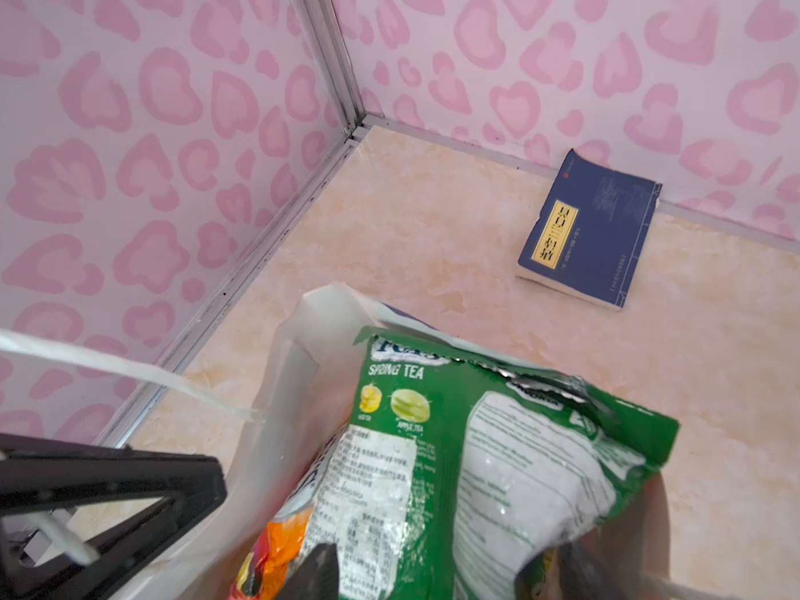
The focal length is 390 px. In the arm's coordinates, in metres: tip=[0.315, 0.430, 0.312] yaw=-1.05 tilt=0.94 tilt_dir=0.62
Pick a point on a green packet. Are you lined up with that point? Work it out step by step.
Green packet: pixel (488, 456)
Going straight down, the gripper lands at: (456, 560)
Offset right in the image ≈ 0.012 m
Offset up in the image ≈ 0.030 m
Image right, in the arm's axes = (cos(yaw), sin(yaw)) = (cos(-1.05), sin(-1.05)) = (0.498, -0.867)
Image up, in the arm's axes = (-sin(yaw), cos(yaw)) = (0.867, 0.498)
Move = offset right × image right + offset up × image up = 0.012 × (0.498, -0.867) + 0.030 × (0.867, 0.498) = (0.032, 0.005) m
New position = tip + move = (0.315, 0.430) + (0.032, 0.005) = (0.347, 0.435) m
Length of the move = √(0.032² + 0.005²) = 0.032 m
Lined up (within 0.02 m)? 0.032 ≥ 0.02, so no
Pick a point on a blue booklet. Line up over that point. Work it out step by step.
Blue booklet: pixel (583, 244)
Going straight down, the gripper lands at: (456, 560)
Offset right in the image ≈ 0.138 m
Offset up in the image ≈ 0.313 m
Image right, in the arm's axes = (cos(yaw), sin(yaw)) = (cos(-1.05), sin(-1.05)) = (0.498, -0.867)
Image up, in the arm's axes = (-sin(yaw), cos(yaw)) = (0.867, 0.498)
Move = offset right × image right + offset up × image up = 0.138 × (0.498, -0.867) + 0.313 × (0.867, 0.498) = (0.340, 0.036) m
New position = tip + move = (0.315, 0.430) + (0.340, 0.036) = (0.655, 0.466) m
Length of the move = √(0.340² + 0.036²) = 0.342 m
Lined up before moving (within 0.02 m)? 0.342 ≥ 0.02, so no
